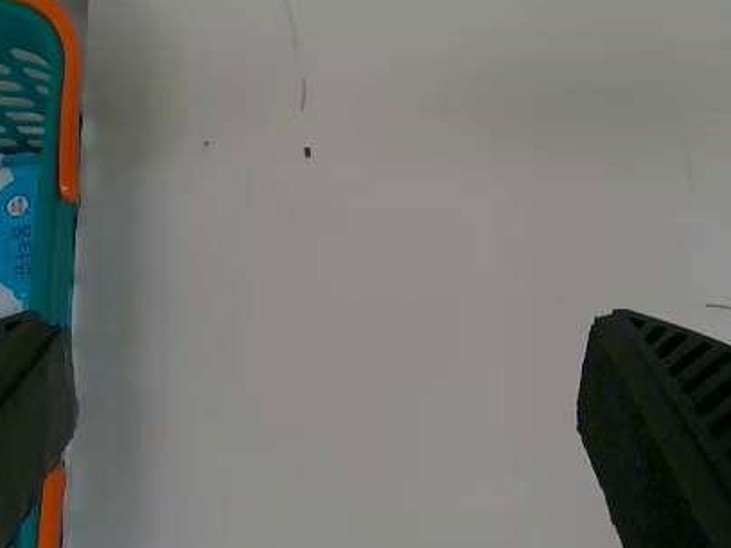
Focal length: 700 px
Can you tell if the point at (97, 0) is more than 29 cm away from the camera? yes
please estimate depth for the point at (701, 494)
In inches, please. 3.0 in
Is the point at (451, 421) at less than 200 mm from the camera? no
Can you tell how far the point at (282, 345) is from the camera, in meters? 0.385 m
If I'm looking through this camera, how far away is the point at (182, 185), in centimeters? 40.1 cm
